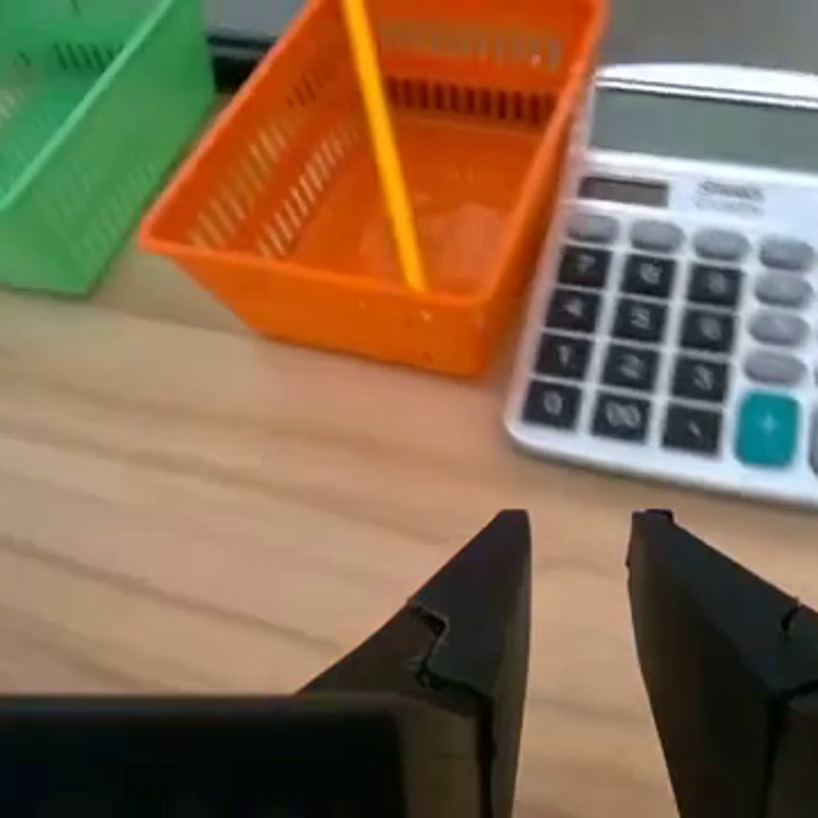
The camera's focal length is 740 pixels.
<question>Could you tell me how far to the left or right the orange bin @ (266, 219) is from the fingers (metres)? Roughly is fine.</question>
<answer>left 0.10 m</answer>
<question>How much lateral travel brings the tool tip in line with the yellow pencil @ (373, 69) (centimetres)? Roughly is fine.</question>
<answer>left 6 cm</answer>
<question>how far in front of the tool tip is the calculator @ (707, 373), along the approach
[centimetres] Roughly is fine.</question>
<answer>12 cm</answer>
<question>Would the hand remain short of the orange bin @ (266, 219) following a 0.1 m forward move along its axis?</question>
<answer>yes</answer>
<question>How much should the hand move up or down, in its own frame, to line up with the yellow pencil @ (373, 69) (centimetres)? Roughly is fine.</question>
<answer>up 8 cm</answer>
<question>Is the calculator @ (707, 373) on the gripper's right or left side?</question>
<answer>right</answer>
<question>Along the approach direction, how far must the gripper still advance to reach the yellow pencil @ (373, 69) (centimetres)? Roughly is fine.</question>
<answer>20 cm</answer>
